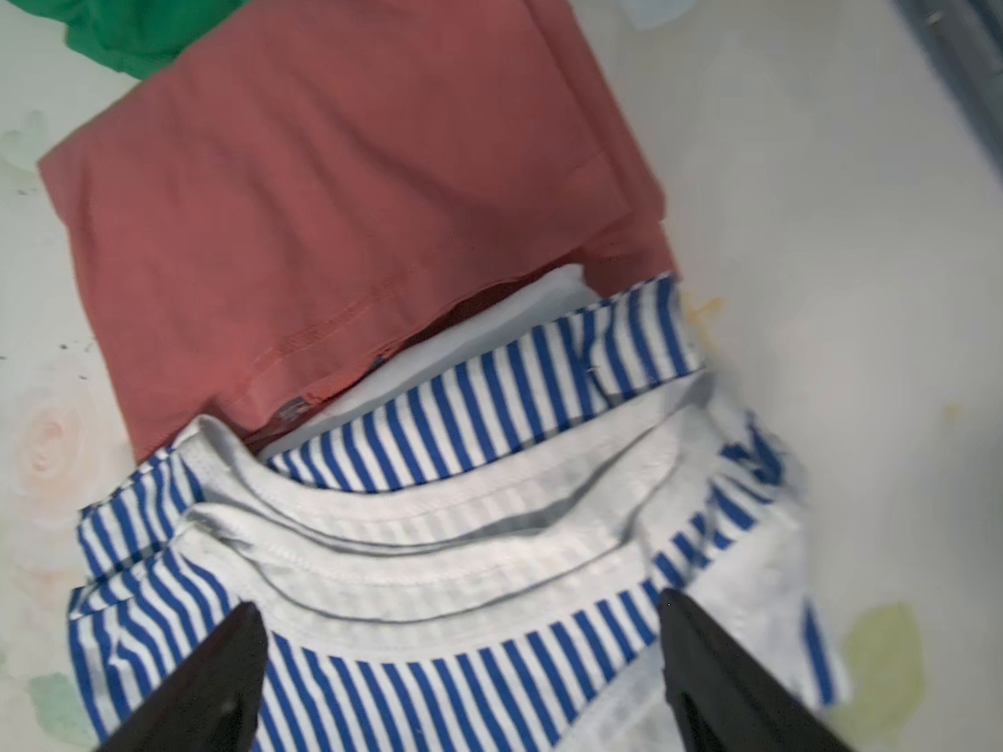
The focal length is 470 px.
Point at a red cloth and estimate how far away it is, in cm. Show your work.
Pixel: (381, 149)
Endpoints: (76, 274), (594, 60)
Apparent span = √((594 - 76)² + (274 - 60)²) = 560 px
Physical span ≈ 24.7 cm
Depth = focal length × physical span / apparent span = 470 × 24.7 / 560 = 20.7 cm
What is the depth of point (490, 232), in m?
0.19
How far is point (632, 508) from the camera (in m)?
0.16
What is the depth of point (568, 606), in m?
0.17
